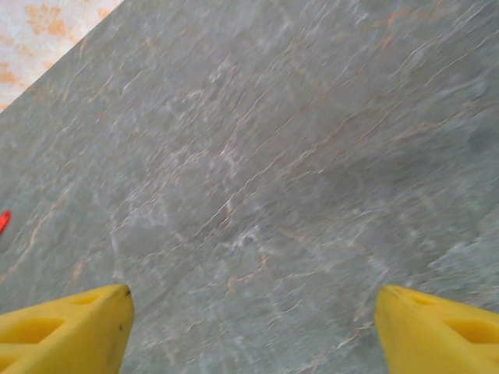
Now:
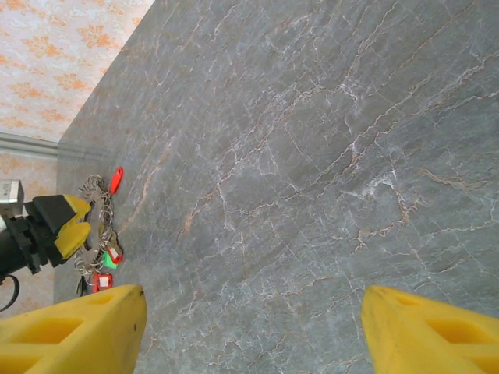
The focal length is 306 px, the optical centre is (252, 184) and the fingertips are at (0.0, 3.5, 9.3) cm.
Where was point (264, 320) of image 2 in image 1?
[143, 371]
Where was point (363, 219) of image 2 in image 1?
[233, 267]
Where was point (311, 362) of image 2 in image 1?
out of view
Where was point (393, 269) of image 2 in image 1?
[253, 311]
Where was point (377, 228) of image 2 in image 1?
[243, 275]
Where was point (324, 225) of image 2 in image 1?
[202, 273]
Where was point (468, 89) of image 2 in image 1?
[306, 166]
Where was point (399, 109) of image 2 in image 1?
[262, 176]
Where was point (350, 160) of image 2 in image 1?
[225, 216]
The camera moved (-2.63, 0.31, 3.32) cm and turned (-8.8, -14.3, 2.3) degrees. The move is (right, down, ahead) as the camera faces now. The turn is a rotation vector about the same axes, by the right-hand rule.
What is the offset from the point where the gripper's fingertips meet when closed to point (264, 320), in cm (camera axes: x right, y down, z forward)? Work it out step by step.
Same point in image 1: (143, 371)
Lens distortion: small
With the camera's turn undone = (143, 371) rotated by (8.8, 14.3, -2.3) degrees = (234, 306)
Shift in x = 234 - 264 = -30 px
Pixels from centre = 234 - 252 = -18 px
Depth = (focal length * move right - pixels from centre * move ahead) / shift = (306 * (-2.63) - (-18) * 3.32) / (-30) = (-804.78 - (-59.76)) / (-30) = -745.02 / (-30) = 24.8 cm
Right of the camera ≈ 1.0 cm
Down from the camera ≈ 11.2 cm
From the fingertips = (right, down, depth) - fingertips = (1.0, 11.2, 24.8) - (0.0, 3.5, 9.3) = (1.0, 7.7, 15.5) cm
Between the fingers? no
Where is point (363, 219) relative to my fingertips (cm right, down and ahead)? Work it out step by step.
Same point in image 1: (233, 267)
Lens distortion: small
With the camera's turn undone = (233, 267) rotated by (8.8, 14.3, -2.3) degrees = (312, 218)
Shift in x = 312 - 363 = -51 px
Pixels from centre = 312 - 252 = 60 px
Depth = (focal length * move right - pixels from centre * move ahead) / shift = (306 * (-2.63) - 60 * 3.32) / (-51) = (-804.78 - 199.2) / (-51) = -1003.98 / (-51) = 19.7 cm
Right of the camera = (x - centre x) * depth / focal length = (363 - 252) * 19.7 / 306 = 7.1 cm
Down from the camera = (y - centre y) * depth / focal length = (219 - 184) * 19.7 / 306 = 2.3 cm
From the fingertips = (right, down, depth) - fingertips = (7.1, 2.3, 19.7) - (0.0, 3.5, 9.3) = (7.1, -1.2, 10.4) cm
Between the fingers? no
